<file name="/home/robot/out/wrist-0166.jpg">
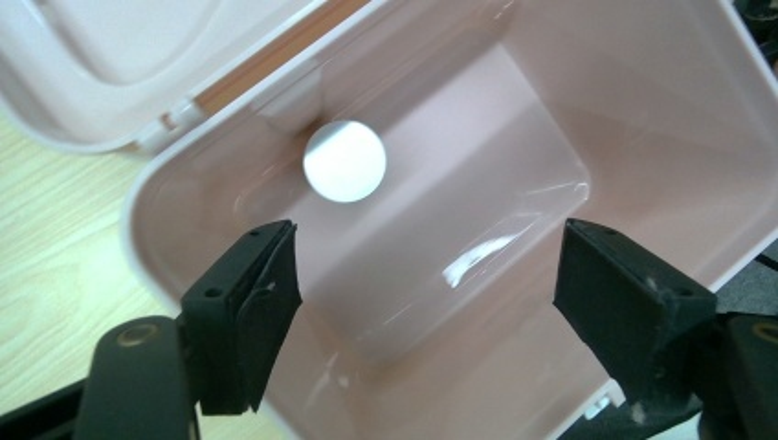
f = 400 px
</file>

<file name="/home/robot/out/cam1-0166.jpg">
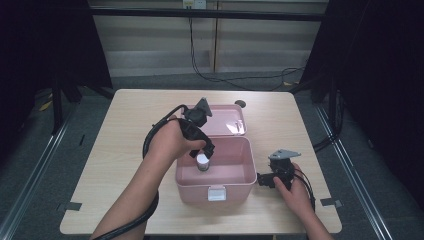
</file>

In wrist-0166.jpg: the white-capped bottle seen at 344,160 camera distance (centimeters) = 19
